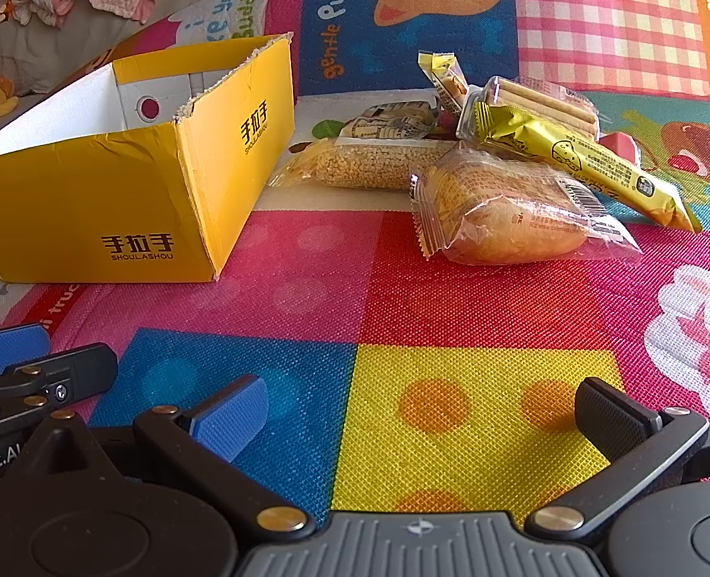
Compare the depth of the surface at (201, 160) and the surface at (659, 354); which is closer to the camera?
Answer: surface at (659, 354)
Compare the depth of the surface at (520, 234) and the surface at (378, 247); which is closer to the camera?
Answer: surface at (520, 234)
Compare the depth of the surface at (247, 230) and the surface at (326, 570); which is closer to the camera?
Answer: surface at (326, 570)
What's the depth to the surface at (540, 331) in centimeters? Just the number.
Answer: 17.3
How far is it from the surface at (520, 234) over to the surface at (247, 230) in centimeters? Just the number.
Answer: 14.3
